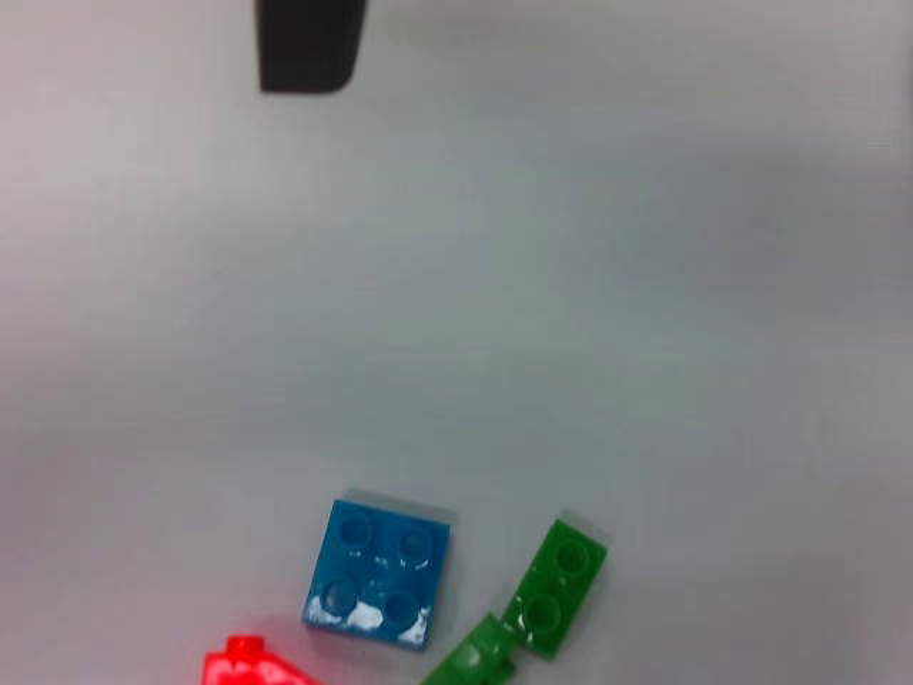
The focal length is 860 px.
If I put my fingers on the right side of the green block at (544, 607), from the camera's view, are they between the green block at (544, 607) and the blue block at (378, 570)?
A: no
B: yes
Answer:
A: no
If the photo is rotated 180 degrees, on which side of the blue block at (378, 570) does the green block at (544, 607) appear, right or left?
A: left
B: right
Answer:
A: left
